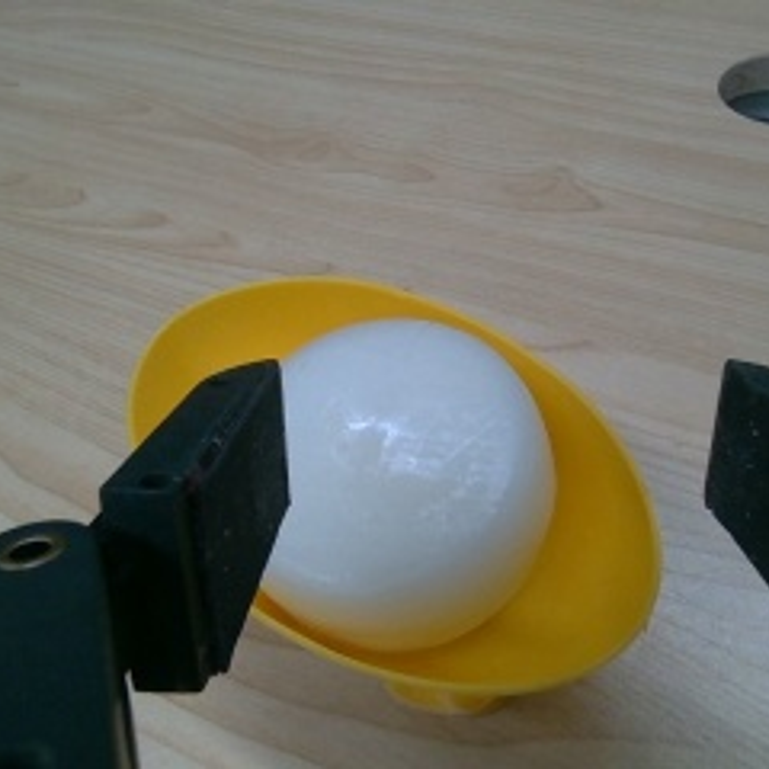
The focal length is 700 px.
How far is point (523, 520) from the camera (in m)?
0.131
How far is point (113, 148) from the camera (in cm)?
32.5
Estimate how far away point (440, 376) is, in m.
0.139
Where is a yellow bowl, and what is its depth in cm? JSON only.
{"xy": [575, 613], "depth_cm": 12.8}
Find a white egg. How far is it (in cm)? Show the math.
Position in the image: (421, 466)
Edges: (399, 647), (428, 322)
Apparent size = √((428 − 399)² + (647 − 322)²) = 326 px
Real size ≈ 6.5 cm
Depth = focal length × real size ÷ apparent size = 700 × 6.5 ÷ 326 = 14.0 cm
